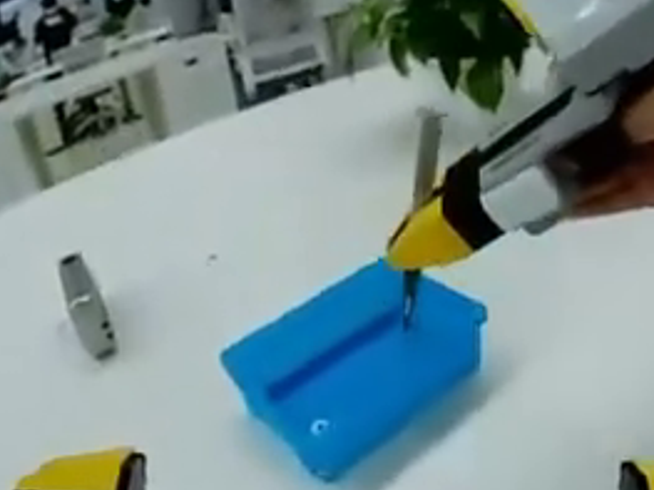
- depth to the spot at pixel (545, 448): 12.2in
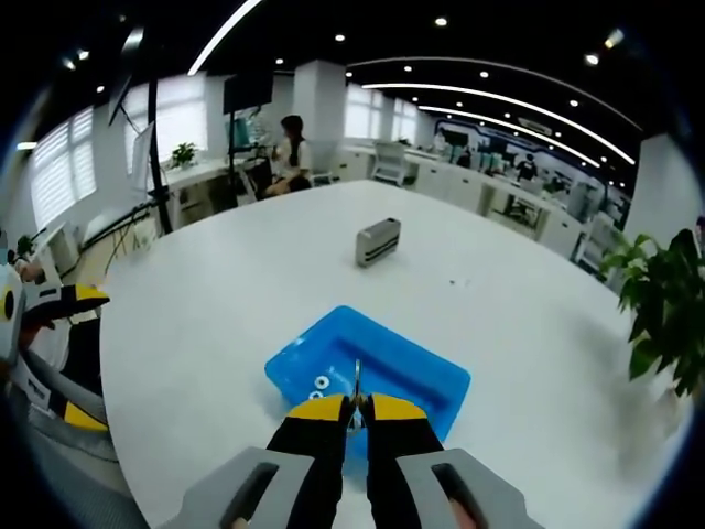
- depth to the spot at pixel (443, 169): 88.7in
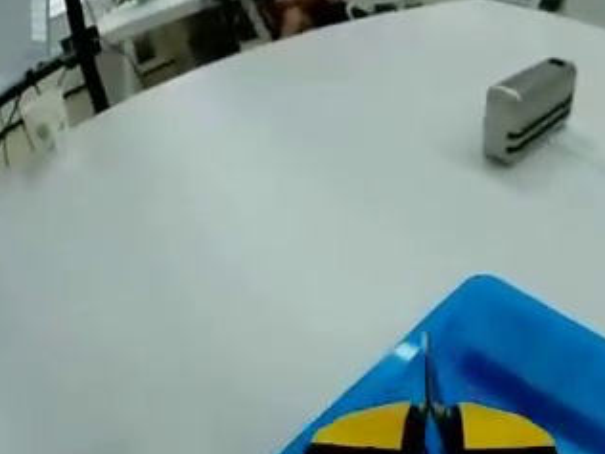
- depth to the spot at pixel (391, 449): 3.0in
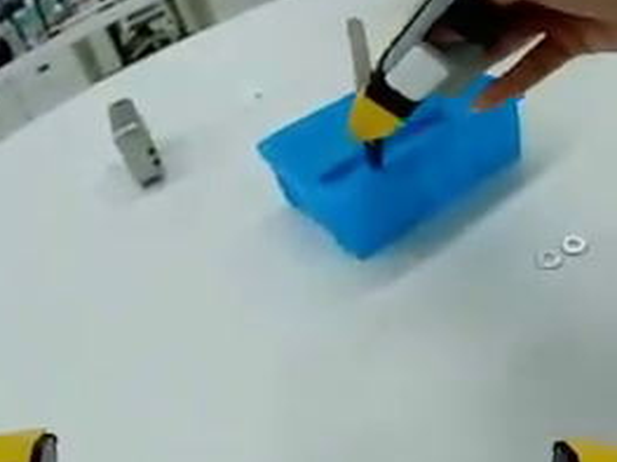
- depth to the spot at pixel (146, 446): 9.8in
